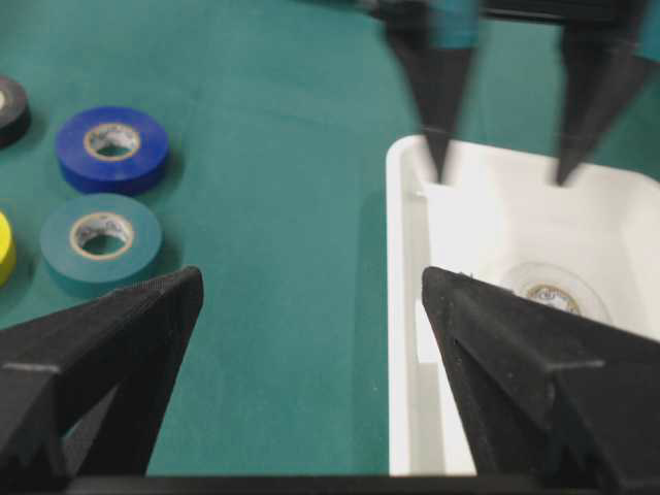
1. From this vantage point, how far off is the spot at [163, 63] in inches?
Around 21.3 in
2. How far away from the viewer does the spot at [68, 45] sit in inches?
Around 21.0 in
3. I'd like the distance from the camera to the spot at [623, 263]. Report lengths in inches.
Around 19.5 in
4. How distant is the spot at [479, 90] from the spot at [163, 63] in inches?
Around 10.9 in
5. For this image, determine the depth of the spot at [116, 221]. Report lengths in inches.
Around 16.4 in
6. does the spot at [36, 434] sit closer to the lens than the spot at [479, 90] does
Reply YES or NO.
YES
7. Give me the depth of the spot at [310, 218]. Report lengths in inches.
Around 18.3 in
